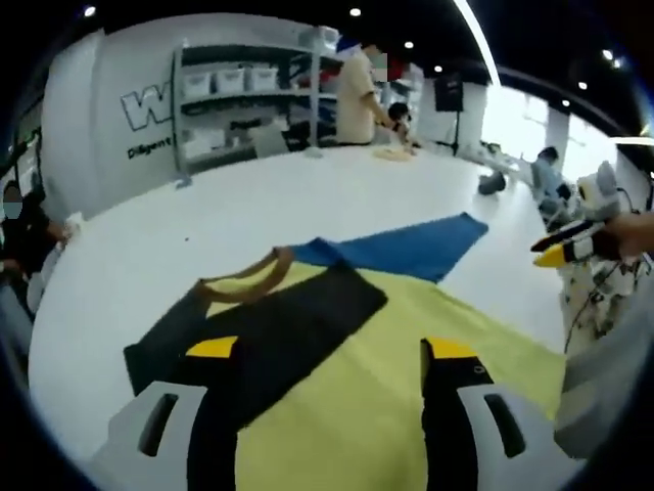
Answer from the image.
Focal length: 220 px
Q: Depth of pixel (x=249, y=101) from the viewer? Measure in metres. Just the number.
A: 2.096
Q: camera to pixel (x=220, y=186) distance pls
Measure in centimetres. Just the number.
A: 60.1
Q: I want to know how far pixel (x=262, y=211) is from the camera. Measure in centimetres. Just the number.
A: 44.2
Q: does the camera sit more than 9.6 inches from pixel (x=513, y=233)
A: yep
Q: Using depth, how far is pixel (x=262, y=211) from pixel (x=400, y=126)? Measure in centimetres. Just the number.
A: 124.3
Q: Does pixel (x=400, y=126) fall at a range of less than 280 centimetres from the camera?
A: yep
